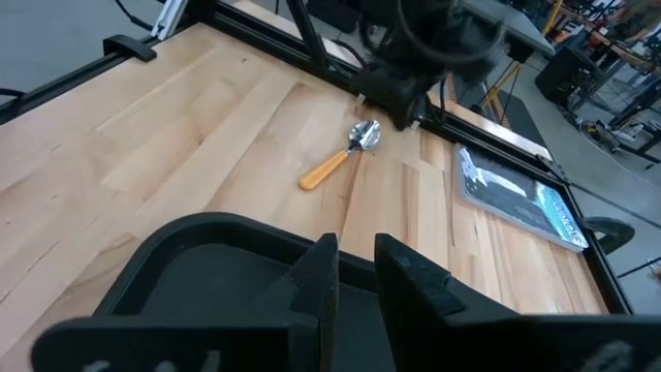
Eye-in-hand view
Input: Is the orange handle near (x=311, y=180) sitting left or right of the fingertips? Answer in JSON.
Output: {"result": "left"}
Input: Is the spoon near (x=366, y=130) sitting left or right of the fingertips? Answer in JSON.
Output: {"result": "right"}
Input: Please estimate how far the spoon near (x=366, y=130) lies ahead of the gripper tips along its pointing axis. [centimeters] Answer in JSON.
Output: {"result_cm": 40.1}
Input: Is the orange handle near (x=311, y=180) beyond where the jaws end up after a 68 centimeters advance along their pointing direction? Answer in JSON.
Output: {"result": false}
